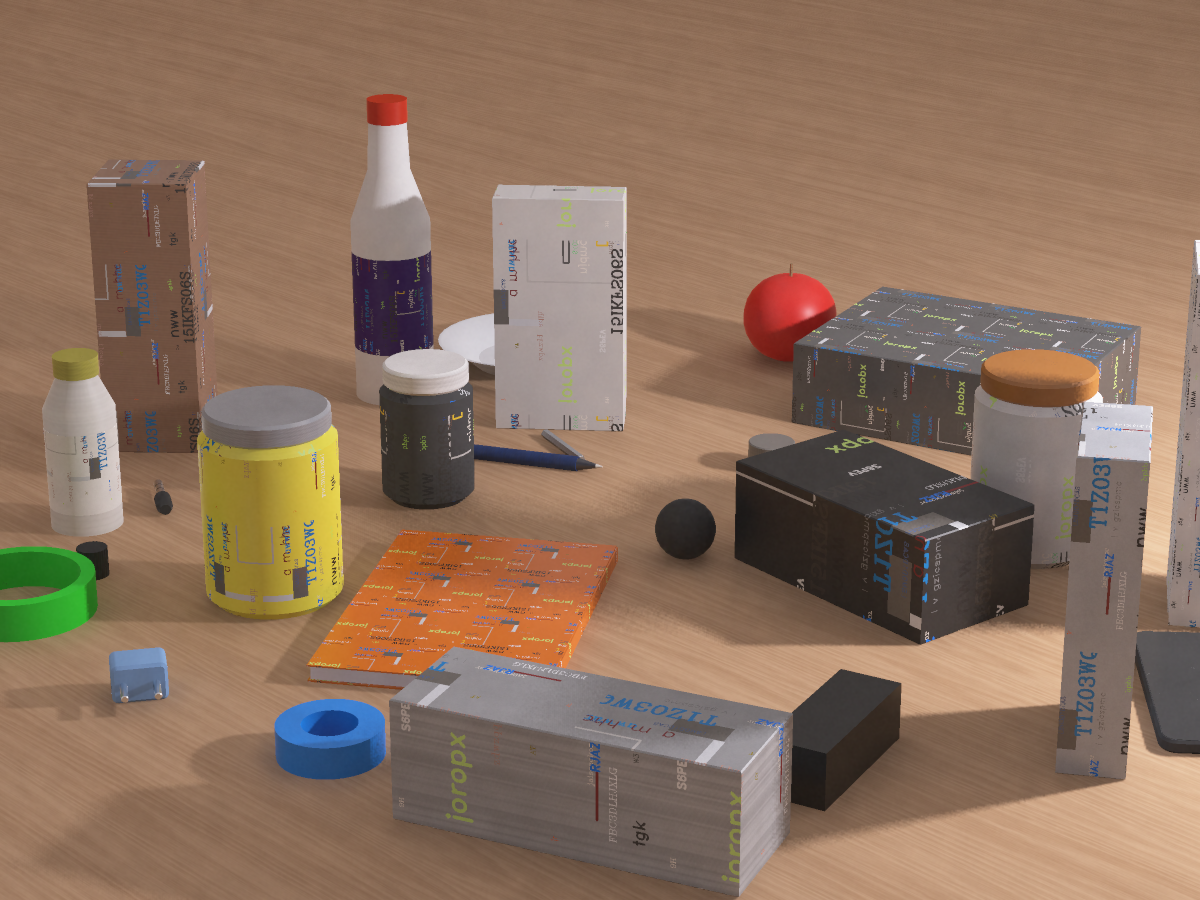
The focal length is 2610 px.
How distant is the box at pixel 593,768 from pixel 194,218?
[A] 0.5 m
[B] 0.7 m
B
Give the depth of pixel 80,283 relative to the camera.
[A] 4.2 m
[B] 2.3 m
B
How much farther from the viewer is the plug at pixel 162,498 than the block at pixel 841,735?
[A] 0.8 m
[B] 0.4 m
B
